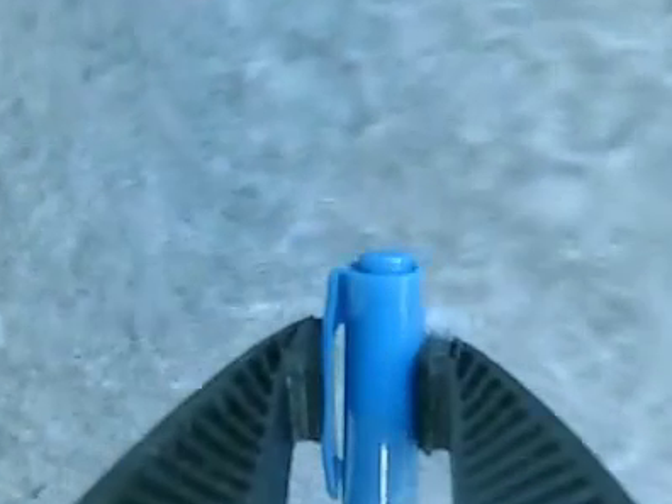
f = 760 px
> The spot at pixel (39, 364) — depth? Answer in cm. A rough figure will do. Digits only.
20
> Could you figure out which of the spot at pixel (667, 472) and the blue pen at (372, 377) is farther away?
spot at pixel (667, 472)
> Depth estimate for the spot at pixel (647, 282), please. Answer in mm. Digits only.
187
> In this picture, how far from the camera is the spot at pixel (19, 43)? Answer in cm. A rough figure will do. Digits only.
19
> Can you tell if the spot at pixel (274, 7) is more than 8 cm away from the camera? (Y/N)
Y.
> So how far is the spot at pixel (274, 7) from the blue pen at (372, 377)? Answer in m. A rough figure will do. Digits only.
0.10
